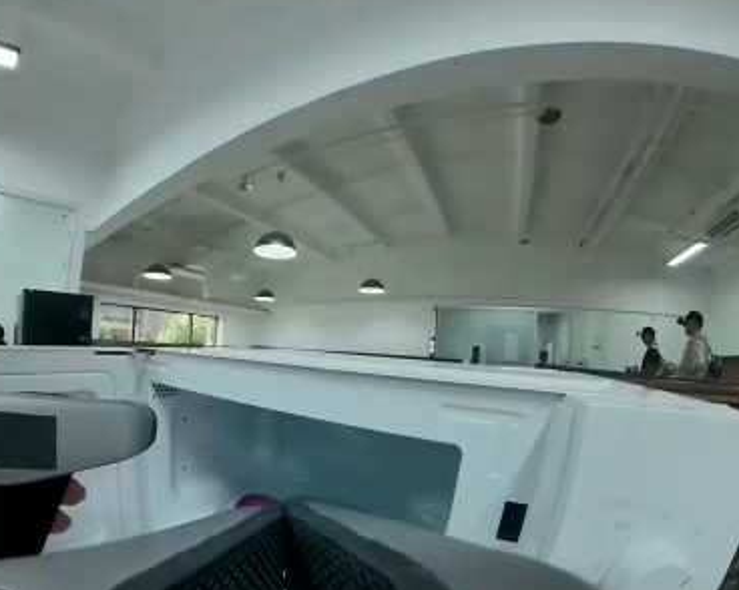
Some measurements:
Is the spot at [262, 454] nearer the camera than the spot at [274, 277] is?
Yes
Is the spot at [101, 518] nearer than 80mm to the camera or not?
No
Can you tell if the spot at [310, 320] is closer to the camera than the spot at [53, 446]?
No
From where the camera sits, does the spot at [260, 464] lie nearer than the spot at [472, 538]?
No
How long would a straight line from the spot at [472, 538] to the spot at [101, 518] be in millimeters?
343mm
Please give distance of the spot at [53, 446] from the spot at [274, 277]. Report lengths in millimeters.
7200mm
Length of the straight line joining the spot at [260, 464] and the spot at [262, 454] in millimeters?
17mm
